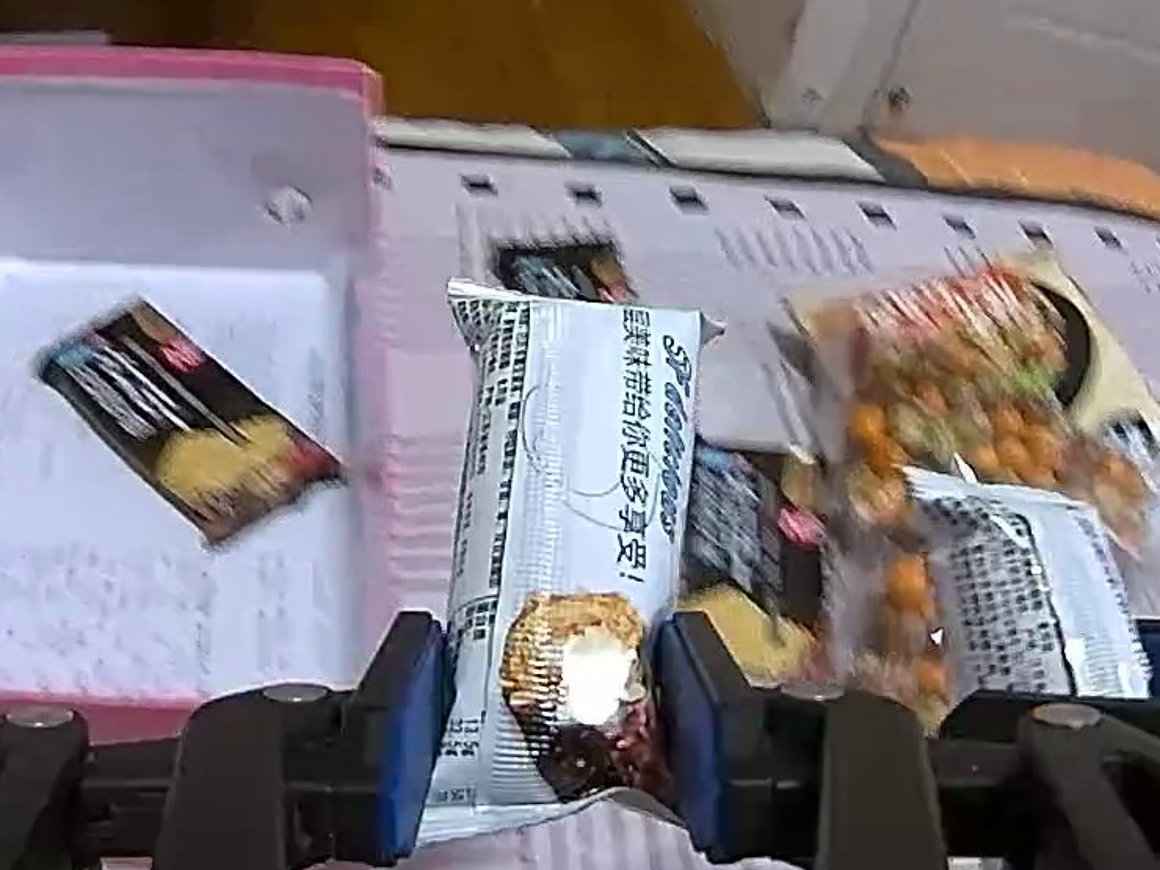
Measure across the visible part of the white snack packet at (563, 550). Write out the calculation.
True size ≈ 6.9 cm
Opposite edges: (550, 816), (577, 301)
Apparent size = sqrt((577 - 550)^2 + (816 - 301)^2) = 516 px
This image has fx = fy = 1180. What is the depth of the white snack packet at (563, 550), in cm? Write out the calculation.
Distance from the camera = focal length * true size / apparent size = 1180 * 6.9 / 516 = 15.8 cm
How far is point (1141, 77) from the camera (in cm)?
153.3
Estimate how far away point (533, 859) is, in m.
0.333
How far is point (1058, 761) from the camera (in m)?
0.087
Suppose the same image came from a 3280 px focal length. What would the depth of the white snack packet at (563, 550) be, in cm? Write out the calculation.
Distance from the camera = focal length * true size / apparent size = 3280 * 6.9 / 516 = 43.9 cm
